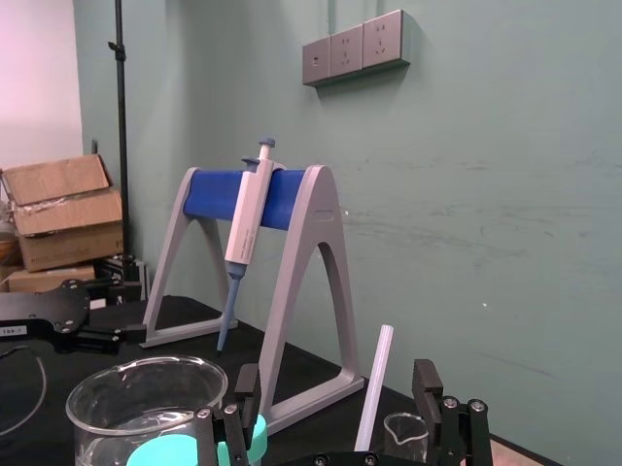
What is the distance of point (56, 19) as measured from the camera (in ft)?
6.89

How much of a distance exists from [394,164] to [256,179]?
16.21 inches

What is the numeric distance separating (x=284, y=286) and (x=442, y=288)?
422mm

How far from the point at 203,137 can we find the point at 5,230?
1.15 metres

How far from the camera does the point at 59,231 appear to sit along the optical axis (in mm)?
1564

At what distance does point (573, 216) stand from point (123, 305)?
31.74 inches

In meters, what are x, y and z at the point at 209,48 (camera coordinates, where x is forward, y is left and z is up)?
(1.196, 0.332, 0.603)

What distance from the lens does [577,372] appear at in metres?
0.56

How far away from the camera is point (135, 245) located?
177.1cm

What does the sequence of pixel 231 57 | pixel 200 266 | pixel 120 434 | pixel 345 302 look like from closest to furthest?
pixel 120 434
pixel 345 302
pixel 231 57
pixel 200 266

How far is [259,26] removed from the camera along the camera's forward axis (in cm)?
101.2

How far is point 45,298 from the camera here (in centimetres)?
36.9

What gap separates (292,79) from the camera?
94.4 centimetres

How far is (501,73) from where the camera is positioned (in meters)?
0.61

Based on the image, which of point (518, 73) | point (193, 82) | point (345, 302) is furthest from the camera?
point (193, 82)

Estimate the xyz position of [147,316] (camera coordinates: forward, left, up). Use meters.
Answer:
(0.576, 0.254, -0.118)

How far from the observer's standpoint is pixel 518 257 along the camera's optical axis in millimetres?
611

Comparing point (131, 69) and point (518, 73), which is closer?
point (518, 73)

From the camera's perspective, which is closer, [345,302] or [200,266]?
[345,302]

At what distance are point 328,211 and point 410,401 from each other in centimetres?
25.0

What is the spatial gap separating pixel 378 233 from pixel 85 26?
2.18 m

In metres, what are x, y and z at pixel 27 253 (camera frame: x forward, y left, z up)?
(1.522, 1.153, -0.059)

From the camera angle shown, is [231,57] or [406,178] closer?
[406,178]
